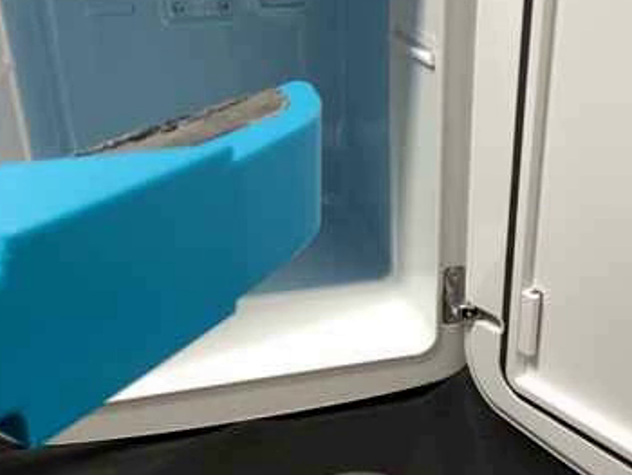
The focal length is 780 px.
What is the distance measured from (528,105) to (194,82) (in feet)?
0.952

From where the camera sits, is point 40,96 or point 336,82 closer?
point 40,96

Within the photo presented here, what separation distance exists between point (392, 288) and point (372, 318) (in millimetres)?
33

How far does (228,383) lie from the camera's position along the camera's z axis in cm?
42.2

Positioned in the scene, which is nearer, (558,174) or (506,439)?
(558,174)

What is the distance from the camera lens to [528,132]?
0.344 m

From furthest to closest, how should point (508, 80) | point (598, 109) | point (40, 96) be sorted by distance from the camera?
point (40, 96) → point (508, 80) → point (598, 109)

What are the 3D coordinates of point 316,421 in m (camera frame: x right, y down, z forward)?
(0.001, 0.099, 0.428)

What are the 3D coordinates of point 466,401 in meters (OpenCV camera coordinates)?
(0.082, 0.089, 0.430)

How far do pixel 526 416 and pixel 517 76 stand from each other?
17.0 centimetres

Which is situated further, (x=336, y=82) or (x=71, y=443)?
(x=336, y=82)

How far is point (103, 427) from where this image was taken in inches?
16.57

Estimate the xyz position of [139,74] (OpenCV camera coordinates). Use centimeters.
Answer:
(-12.3, -11.4, 55.0)

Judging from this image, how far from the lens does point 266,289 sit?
0.502m

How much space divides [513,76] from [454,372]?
0.598ft

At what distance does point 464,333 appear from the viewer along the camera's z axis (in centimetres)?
43.0

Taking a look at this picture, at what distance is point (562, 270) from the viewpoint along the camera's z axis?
1.166 feet

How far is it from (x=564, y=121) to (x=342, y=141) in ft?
0.860

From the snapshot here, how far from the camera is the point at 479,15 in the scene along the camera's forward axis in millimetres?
349

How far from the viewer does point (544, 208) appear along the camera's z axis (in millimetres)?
353

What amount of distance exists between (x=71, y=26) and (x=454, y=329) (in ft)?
1.051

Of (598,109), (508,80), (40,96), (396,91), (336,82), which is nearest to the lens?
(598,109)

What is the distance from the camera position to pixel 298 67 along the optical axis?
57.2 cm
